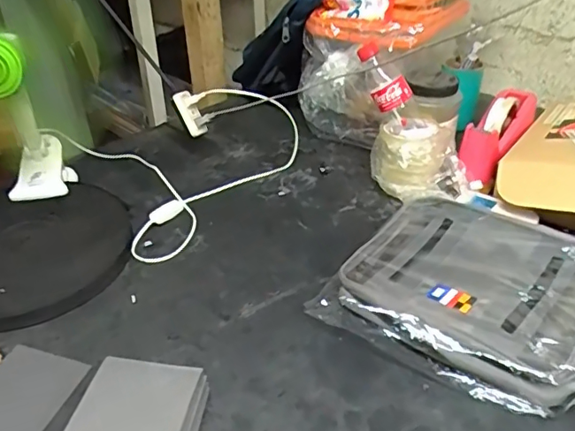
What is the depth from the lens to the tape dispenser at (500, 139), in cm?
84.7
